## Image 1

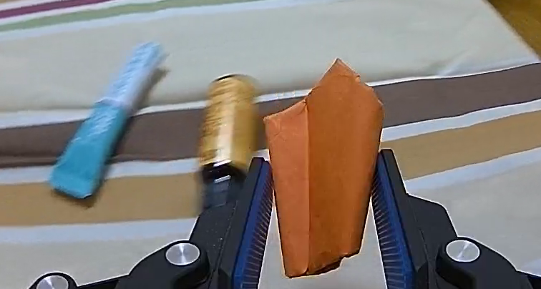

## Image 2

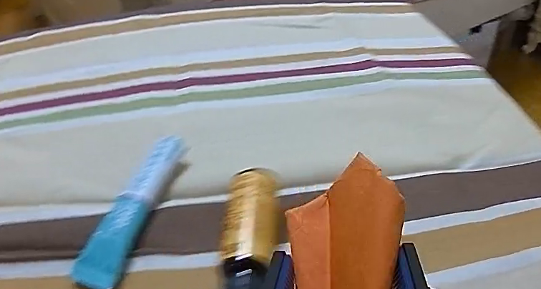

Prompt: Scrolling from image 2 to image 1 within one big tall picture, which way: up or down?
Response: Down

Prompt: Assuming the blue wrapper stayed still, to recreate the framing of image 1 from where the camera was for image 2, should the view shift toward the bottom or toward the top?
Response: Toward the bottom

